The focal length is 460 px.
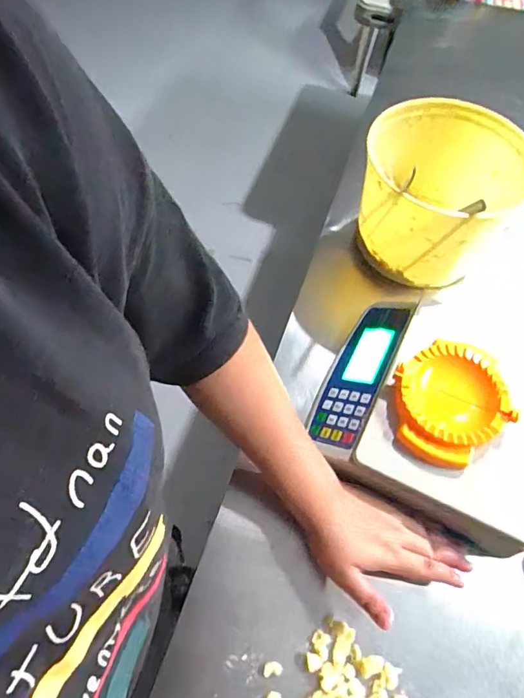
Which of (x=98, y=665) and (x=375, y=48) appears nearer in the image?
(x=98, y=665)

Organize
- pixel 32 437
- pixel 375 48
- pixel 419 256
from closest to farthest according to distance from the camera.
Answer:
pixel 32 437
pixel 419 256
pixel 375 48

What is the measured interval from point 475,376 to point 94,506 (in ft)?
1.27

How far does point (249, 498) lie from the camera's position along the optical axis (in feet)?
1.73

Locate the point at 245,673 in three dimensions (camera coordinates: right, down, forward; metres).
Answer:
(-0.013, 0.276, 0.389)

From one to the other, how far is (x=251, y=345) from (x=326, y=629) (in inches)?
10.22

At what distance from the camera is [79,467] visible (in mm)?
168

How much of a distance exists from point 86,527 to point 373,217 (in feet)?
1.60

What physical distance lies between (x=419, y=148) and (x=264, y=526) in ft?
1.69

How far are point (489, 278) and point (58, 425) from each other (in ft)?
1.89

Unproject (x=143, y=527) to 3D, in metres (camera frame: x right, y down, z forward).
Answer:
(-0.050, 0.076, 0.196)

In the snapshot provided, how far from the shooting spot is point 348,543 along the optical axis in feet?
1.31

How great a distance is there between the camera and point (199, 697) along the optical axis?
1.253 ft

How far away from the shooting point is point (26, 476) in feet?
0.51

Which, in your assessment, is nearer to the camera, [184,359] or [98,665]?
[98,665]

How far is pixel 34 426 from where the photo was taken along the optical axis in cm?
15.6

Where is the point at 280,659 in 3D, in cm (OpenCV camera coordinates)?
(1.6, 26.8, 39.4)

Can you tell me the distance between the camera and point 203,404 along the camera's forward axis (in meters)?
0.39

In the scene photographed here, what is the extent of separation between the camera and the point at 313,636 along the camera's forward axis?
1.314ft

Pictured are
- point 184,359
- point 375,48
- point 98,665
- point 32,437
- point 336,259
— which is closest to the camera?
point 32,437

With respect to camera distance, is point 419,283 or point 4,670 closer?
point 4,670

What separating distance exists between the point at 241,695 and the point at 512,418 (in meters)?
0.34

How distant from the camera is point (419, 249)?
1.752 ft
